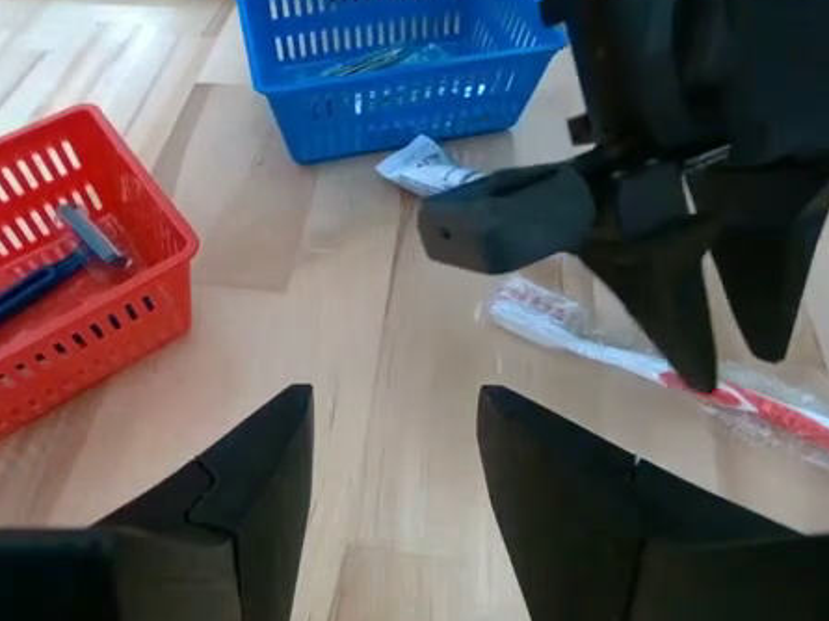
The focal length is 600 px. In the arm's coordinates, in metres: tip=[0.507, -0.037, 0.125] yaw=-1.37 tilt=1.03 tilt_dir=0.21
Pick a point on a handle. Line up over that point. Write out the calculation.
Handle: pixel (751, 400)
Spot straight below the gripper: (385, 595)
Gap right in the picture ≈ 0.145 m
Gap up in the picture ≈ 0.065 m
Picture right, in the arm's axes = (cos(yaw), sin(yaw)) = (cos(-1.37), sin(-1.37)) = (0.199, -0.980)
Picture up, in the arm's axes = (-sin(yaw), cos(yaw)) = (0.980, 0.199)
Move = gap right × picture right + gap up × picture up = 0.145 × (0.199, -0.980) + 0.065 × (0.980, 0.199) = (0.093, -0.129) m
New position = tip + move = (0.507, -0.037) + (0.093, -0.129) = (0.600, -0.166) m
Distance to move = √(0.093² + (-0.129)²) = 0.159 m
Lined up already (within 0.02 m)? 0.159 ≥ 0.02, so no
